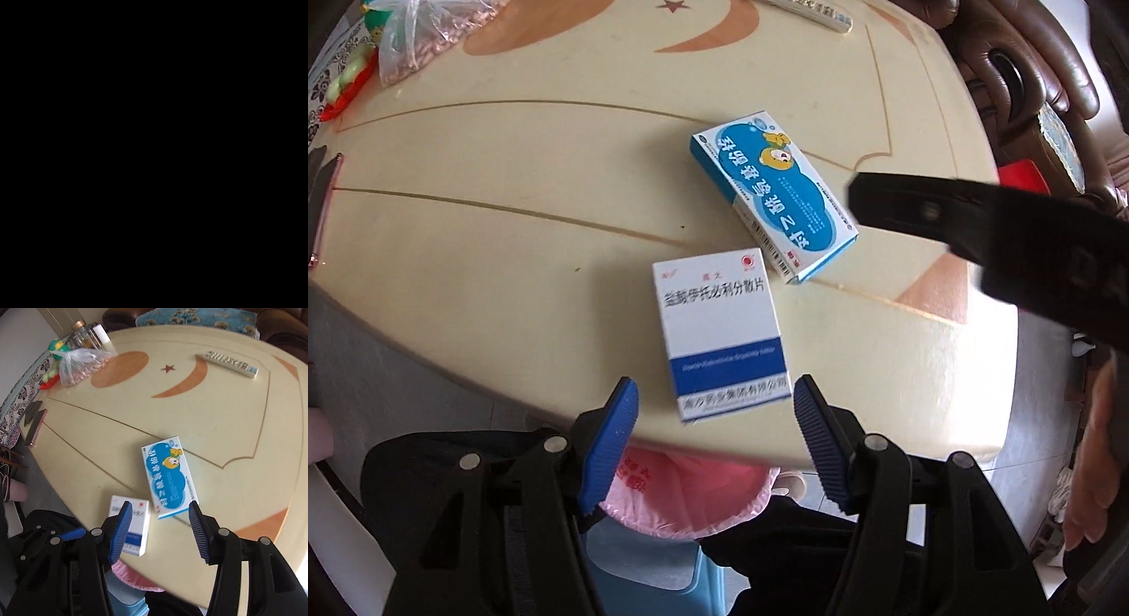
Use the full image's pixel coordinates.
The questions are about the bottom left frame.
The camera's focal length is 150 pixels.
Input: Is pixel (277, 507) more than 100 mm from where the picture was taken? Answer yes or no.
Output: yes
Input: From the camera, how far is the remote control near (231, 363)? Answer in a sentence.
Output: I'd estimate 249 mm.
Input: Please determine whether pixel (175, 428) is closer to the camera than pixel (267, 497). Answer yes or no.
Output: no
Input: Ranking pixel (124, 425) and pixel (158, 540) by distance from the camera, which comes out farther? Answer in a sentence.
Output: Pixel (124, 425) is further.
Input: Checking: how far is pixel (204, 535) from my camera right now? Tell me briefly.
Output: Estimated at 75 mm.
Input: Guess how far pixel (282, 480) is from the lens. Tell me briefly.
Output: Approximately 168 mm.
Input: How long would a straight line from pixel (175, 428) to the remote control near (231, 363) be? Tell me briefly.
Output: Roughly 224 mm in a straight line.
